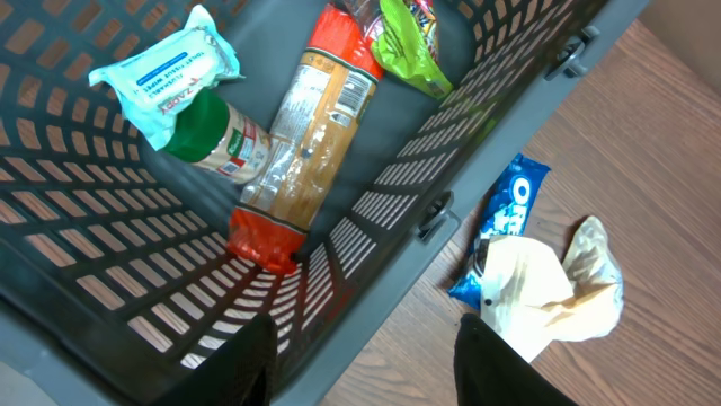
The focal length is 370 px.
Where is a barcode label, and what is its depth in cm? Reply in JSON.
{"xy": [356, 88], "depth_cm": 38.5}
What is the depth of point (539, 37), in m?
0.231
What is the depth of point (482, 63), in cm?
35.4
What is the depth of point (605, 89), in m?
0.465
